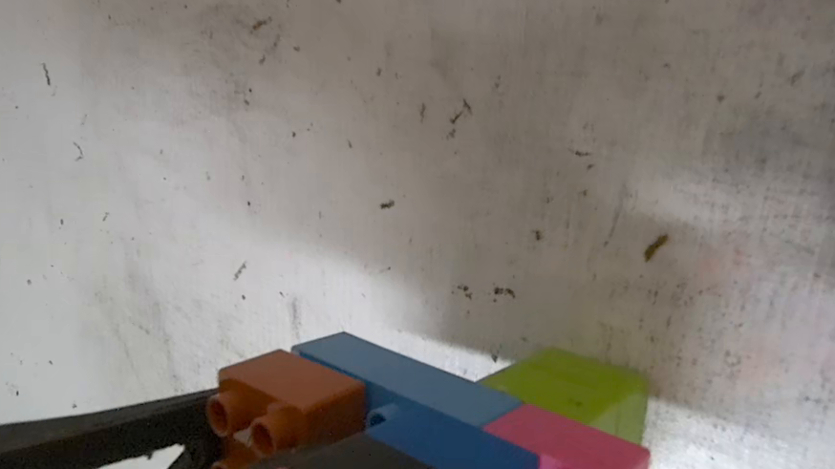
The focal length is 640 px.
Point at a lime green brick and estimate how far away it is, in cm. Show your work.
Location: (593, 393)
Endpoints: (516, 363), (644, 411)
Size in pixels = sqrt((644 - 516)^2 + (411 - 363)^2) = 137 px
Physical size ≈ 3.6 cm
Depth = focal length * physical size / size in pixels = 640 * 3.6 / 137 = 16.8 cm
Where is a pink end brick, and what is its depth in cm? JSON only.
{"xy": [593, 468], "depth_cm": 13.3}
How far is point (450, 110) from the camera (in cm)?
19.1
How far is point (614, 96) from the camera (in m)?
0.164
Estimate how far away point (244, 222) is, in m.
0.249
